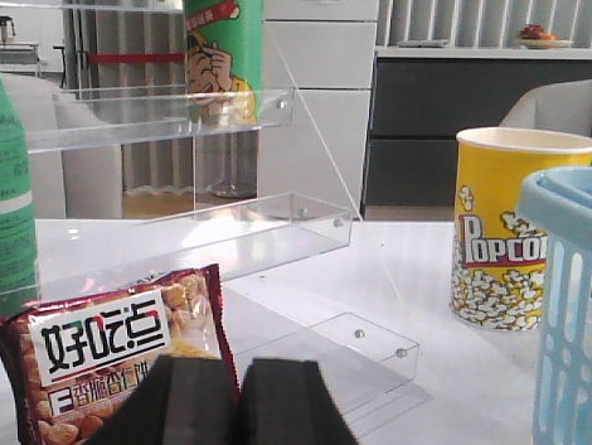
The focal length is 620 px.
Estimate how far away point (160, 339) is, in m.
0.367
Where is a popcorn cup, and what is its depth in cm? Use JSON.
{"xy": [498, 248], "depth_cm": 57.0}
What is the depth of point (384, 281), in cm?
72.0
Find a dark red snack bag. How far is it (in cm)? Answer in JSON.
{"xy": [76, 356], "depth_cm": 33.6}
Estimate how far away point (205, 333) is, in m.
0.389
